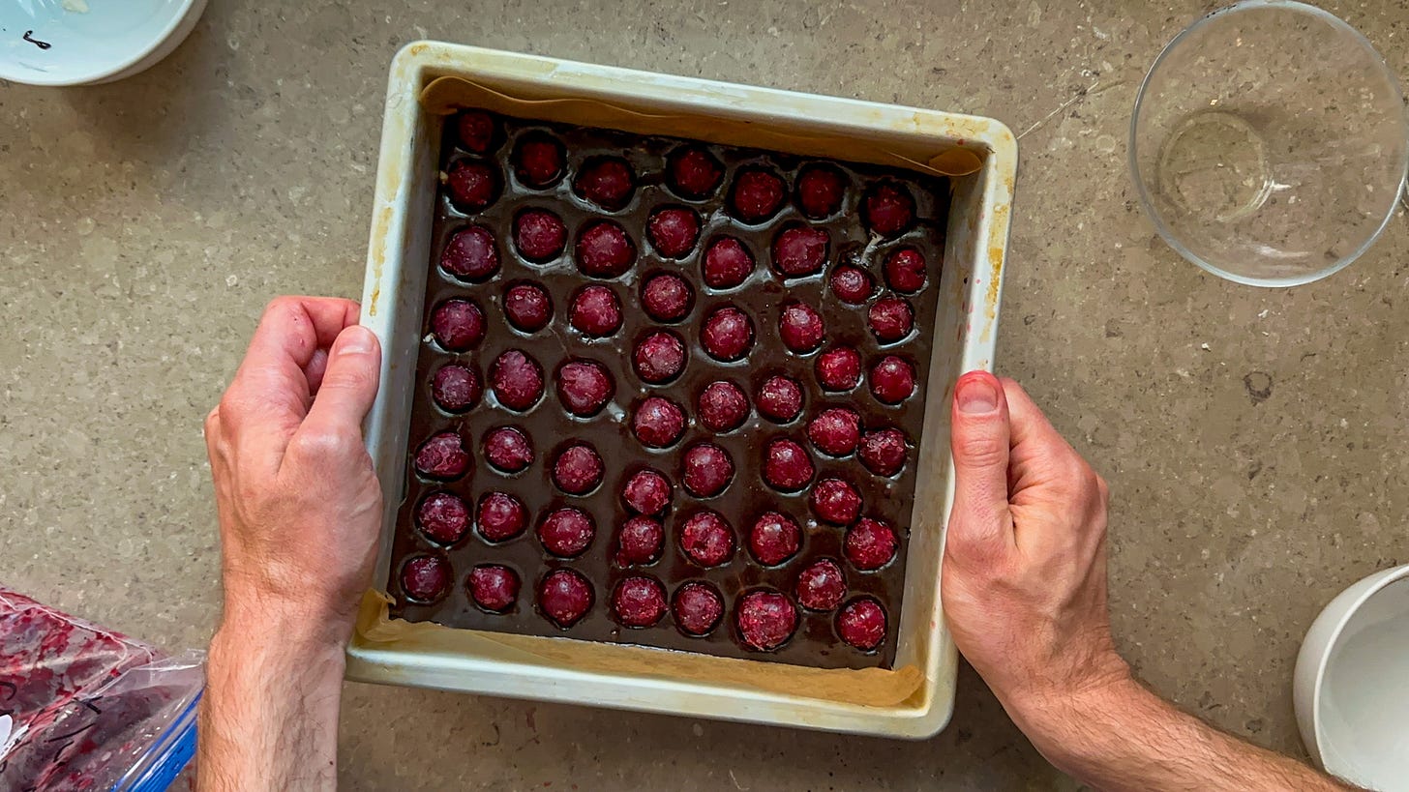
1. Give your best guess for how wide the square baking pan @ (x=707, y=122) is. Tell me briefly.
The square baking pan @ (x=707, y=122) is roughly 23.0 cm across.
